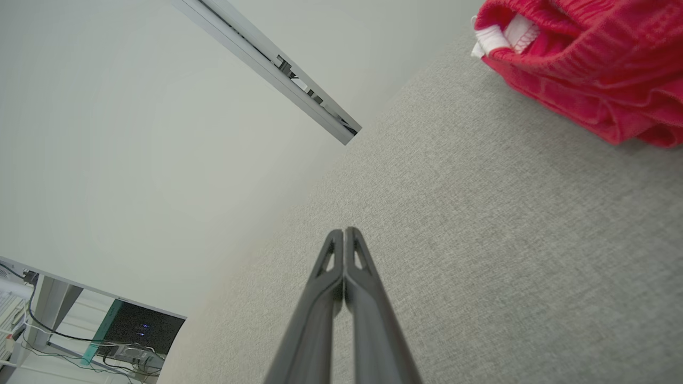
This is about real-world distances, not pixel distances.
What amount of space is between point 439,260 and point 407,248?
0.088ft

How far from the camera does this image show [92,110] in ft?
1.861

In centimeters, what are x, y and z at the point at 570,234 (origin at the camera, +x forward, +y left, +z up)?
(12.1, -10.8, -1.0)

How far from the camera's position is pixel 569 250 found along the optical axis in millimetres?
119

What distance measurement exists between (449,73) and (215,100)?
526 millimetres

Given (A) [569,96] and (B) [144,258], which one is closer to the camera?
(A) [569,96]

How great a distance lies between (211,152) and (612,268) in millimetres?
736

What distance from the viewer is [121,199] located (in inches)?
27.98

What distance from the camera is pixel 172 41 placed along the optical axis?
0.516 metres

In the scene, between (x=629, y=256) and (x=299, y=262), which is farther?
(x=299, y=262)

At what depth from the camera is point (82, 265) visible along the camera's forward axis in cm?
81.8

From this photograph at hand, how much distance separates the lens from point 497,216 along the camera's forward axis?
0.151 meters

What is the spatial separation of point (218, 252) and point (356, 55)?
0.705 metres

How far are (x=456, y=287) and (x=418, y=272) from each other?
0.028 m

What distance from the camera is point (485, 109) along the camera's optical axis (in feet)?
0.658

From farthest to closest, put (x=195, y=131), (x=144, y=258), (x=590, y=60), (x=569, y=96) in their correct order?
(x=144, y=258)
(x=195, y=131)
(x=569, y=96)
(x=590, y=60)

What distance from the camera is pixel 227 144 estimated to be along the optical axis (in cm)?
65.9

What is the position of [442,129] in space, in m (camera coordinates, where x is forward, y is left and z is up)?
(0.227, -0.088, 0.072)

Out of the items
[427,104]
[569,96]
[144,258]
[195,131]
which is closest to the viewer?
[569,96]

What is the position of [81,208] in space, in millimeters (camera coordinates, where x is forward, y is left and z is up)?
(707, 718, 11)

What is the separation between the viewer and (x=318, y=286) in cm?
7.6

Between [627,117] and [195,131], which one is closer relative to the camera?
[627,117]

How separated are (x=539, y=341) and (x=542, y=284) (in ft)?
0.084
